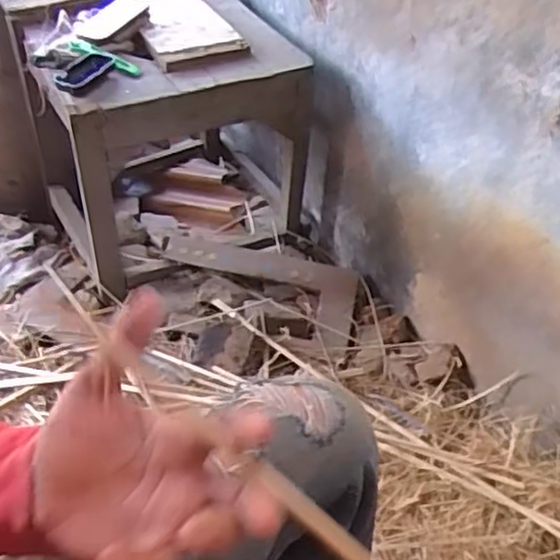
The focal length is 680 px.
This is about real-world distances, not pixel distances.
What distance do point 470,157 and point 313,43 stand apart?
39.4 cm

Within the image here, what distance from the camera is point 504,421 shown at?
1079 mm

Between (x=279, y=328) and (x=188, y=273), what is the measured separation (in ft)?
0.817

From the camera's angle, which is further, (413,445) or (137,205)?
(137,205)

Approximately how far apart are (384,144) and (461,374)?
1.328 ft

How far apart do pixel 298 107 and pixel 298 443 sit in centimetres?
79.4

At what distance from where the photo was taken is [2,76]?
4.283 feet

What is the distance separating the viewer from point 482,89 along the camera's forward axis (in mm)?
925

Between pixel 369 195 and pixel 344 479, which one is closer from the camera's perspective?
pixel 344 479

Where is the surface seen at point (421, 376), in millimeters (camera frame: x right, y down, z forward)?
(246, 169, 1192)

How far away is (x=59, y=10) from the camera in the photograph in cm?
132.5

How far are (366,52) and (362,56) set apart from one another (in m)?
0.019

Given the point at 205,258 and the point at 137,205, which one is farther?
the point at 137,205

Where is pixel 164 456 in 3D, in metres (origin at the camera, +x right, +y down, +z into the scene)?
(-0.060, 0.092, 0.353)

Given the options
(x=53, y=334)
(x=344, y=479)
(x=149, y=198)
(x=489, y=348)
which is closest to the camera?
(x=344, y=479)

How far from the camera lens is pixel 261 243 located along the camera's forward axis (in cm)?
140.8

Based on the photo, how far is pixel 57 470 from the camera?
14.57 inches

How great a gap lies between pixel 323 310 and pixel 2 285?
63.4 centimetres

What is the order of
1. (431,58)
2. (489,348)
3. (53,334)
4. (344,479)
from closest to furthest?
(344,479) < (431,58) < (489,348) < (53,334)

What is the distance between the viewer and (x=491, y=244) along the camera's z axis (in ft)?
3.345

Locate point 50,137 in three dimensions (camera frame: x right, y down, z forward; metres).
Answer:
(-0.466, -0.290, 1.388)

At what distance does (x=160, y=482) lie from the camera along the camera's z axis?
35.1 centimetres

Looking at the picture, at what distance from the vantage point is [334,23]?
114.9 centimetres
